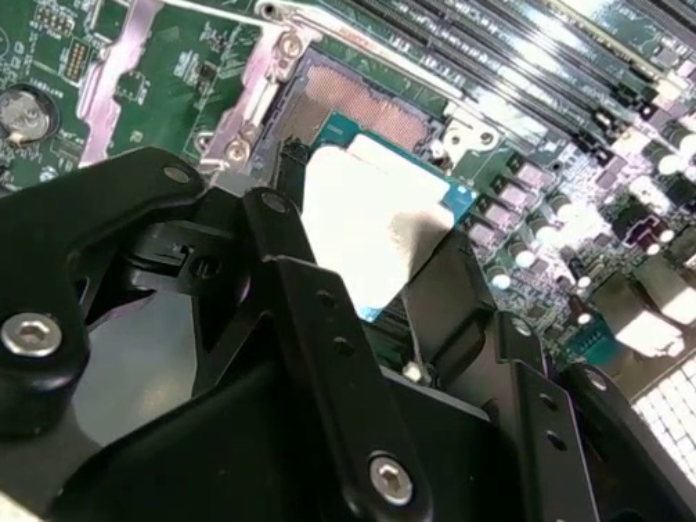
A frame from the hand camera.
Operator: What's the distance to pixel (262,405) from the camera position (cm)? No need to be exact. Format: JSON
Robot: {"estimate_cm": 7}
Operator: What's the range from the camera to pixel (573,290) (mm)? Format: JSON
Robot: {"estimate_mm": 257}
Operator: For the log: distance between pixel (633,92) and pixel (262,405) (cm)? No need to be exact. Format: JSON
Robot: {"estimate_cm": 19}
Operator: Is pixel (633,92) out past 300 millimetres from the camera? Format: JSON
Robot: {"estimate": false}
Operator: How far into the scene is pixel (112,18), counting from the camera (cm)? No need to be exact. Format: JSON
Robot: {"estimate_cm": 19}
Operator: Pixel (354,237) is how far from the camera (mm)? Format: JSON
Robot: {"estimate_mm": 152}
